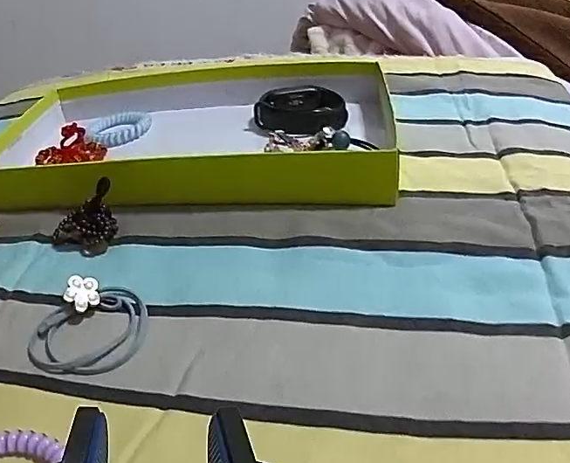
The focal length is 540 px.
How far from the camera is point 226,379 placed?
205 millimetres

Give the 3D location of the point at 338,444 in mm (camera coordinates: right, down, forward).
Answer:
(21, 73, 178)

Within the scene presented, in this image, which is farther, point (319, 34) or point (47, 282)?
point (319, 34)

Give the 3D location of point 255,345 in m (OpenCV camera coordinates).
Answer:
(-0.012, 0.047, 0.219)

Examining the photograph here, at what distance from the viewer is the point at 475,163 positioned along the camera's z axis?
32.8 cm

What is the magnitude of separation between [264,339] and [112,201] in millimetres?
146

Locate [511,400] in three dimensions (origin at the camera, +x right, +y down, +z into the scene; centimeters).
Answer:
(9.0, 6.0, 18.8)

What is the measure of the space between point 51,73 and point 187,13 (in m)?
0.394

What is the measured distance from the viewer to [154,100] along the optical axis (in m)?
0.429

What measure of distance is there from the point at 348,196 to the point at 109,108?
0.809 ft

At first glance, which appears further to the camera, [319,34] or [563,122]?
[319,34]

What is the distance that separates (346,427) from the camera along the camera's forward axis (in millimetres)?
184

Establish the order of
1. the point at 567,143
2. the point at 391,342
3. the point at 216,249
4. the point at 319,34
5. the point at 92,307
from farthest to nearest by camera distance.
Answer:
the point at 319,34, the point at 567,143, the point at 216,249, the point at 92,307, the point at 391,342

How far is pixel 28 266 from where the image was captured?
273 millimetres

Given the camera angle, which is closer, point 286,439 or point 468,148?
point 286,439

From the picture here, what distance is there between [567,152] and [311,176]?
189mm

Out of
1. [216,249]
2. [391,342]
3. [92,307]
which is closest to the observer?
[391,342]

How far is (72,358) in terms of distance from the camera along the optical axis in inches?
8.54

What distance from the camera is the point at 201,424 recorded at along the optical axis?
0.187m

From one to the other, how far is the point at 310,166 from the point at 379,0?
1.753ft

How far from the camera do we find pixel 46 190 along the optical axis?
313mm

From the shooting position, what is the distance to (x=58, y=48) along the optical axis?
4.121 feet

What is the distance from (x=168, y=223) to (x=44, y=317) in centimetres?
8.9
